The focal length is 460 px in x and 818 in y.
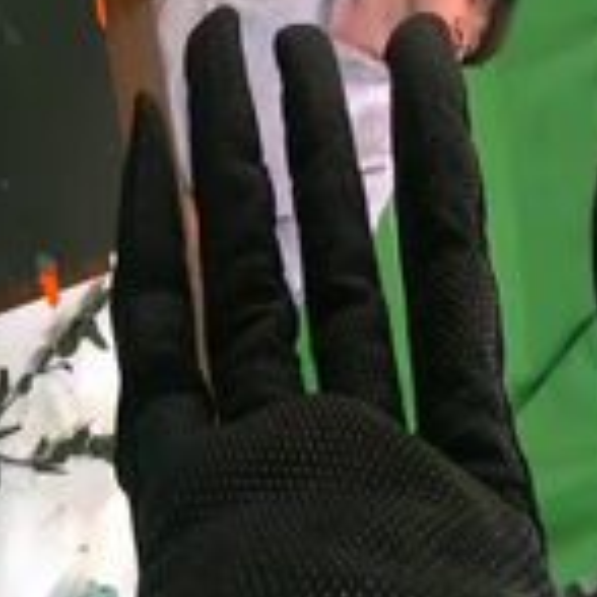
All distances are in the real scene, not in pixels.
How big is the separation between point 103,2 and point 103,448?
0.744 feet

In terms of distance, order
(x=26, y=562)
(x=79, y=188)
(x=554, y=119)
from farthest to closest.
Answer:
(x=554, y=119) > (x=79, y=188) > (x=26, y=562)

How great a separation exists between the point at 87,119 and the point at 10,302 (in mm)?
127

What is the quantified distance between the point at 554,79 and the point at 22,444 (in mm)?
1456

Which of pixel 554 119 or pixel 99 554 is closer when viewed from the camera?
pixel 99 554

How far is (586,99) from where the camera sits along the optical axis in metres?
1.316

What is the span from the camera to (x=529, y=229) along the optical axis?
134.9 cm

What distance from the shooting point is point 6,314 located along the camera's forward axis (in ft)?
0.782

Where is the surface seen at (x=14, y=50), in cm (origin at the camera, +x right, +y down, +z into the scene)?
(-17.1, -8.4, 27.1)

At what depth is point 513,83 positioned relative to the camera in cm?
131.9

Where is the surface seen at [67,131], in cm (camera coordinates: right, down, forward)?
(-16.0, -6.5, 31.3)

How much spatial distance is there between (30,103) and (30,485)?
130 mm

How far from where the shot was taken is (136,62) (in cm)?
44.7

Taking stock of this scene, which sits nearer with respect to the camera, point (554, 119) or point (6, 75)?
point (6, 75)

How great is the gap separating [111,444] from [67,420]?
0.044 m

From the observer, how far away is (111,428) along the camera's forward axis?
0.318 metres

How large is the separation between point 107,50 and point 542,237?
1305 mm

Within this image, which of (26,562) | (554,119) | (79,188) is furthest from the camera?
(554,119)

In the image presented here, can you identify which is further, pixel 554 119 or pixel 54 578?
pixel 554 119

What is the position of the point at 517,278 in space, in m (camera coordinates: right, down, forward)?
(0.655, -0.035, 1.358)

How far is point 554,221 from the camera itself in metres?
1.338

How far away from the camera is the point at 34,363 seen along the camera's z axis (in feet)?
0.837

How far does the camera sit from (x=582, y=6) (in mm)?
1269
